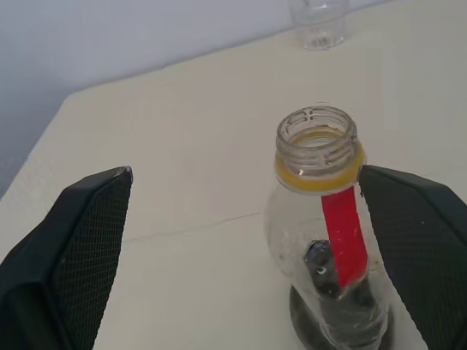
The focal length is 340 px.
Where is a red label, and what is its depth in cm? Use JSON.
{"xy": [350, 251], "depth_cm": 12.3}
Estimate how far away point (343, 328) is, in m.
0.16
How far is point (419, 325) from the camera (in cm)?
7.5
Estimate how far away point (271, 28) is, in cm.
59.7
